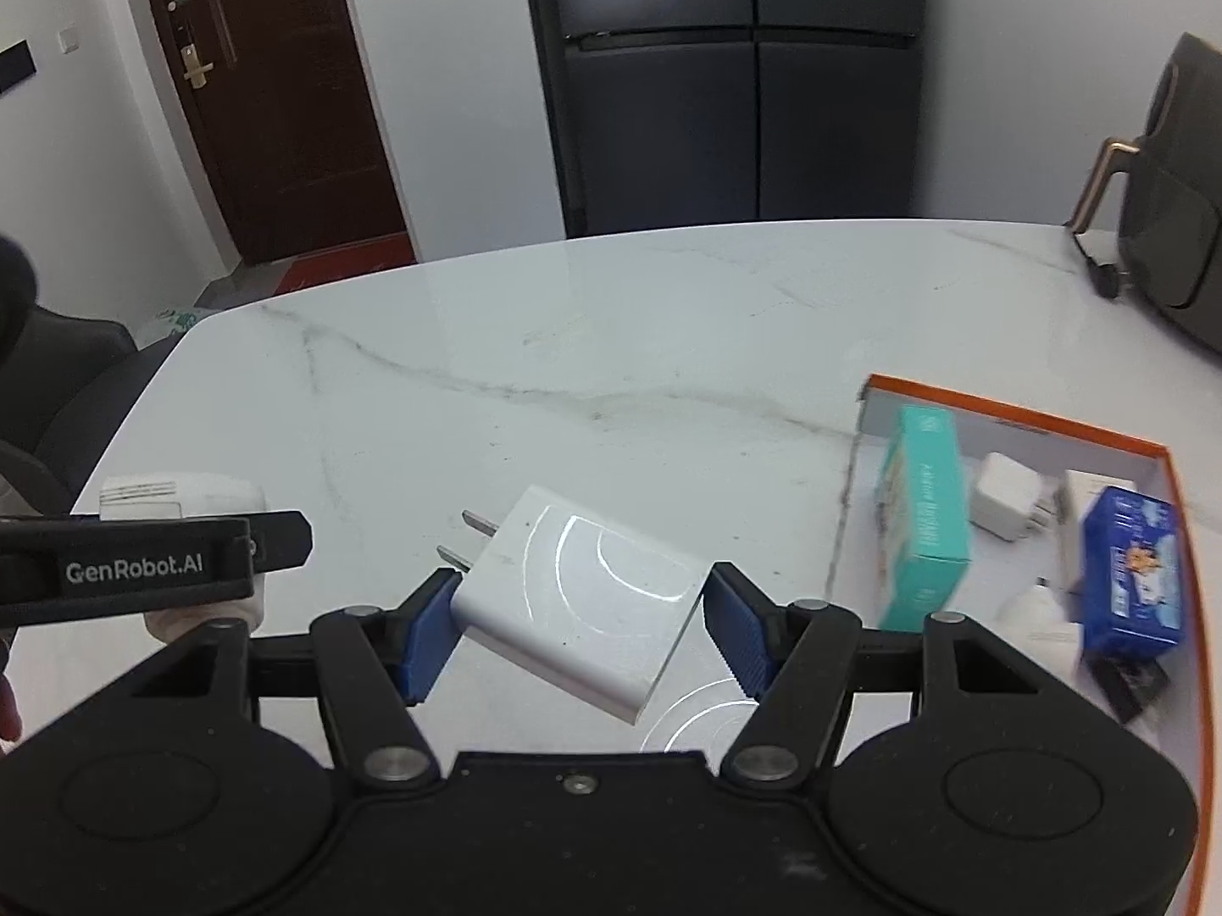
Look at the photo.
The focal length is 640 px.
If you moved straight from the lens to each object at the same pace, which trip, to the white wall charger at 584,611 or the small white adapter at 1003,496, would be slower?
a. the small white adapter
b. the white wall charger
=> a.
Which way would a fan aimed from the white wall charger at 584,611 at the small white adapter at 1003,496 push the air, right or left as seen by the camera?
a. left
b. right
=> b.
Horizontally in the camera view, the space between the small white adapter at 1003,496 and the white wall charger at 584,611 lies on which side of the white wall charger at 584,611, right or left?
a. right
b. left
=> a.
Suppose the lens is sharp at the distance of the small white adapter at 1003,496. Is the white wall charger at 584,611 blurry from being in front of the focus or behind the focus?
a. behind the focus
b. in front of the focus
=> b.
